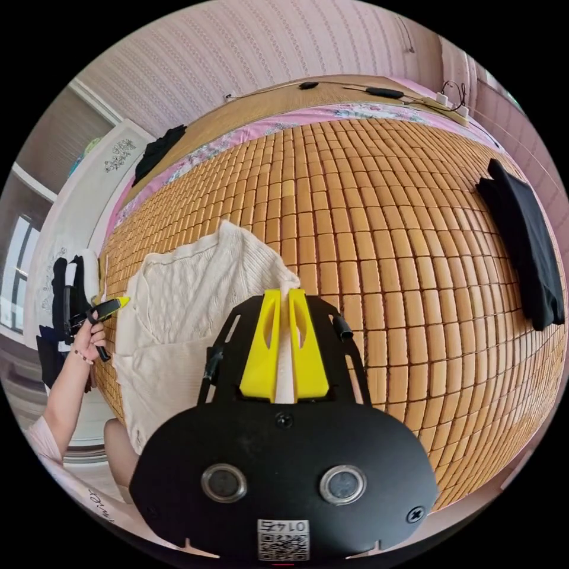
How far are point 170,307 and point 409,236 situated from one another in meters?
0.42

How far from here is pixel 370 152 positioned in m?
0.24

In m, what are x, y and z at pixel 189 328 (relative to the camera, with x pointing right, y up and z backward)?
(-0.164, -0.063, -0.251)

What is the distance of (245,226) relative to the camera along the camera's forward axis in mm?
270

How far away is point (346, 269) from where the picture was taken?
20.1 cm

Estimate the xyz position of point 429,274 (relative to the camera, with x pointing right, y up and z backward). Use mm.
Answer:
(182, 20, -165)

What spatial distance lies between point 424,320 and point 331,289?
12.3 cm

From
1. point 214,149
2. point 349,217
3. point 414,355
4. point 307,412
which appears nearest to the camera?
point 307,412

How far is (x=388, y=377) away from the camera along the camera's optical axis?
0.15 m

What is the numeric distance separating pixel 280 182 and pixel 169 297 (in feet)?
1.03

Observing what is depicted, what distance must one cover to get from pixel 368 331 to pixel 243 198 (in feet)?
1.03

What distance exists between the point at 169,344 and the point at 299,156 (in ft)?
1.49

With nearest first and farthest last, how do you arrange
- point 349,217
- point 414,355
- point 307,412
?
point 307,412
point 414,355
point 349,217

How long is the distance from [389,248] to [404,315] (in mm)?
87

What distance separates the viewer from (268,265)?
222 mm

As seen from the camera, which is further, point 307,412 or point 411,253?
point 411,253

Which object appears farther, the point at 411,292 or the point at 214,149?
the point at 214,149

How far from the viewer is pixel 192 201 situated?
1.172 ft

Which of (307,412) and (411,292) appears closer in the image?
(307,412)

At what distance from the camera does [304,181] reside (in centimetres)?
26.0

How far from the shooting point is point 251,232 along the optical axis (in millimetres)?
262

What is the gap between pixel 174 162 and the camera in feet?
1.85

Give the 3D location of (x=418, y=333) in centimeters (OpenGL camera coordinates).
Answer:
(15.4, -5.1, -15.5)
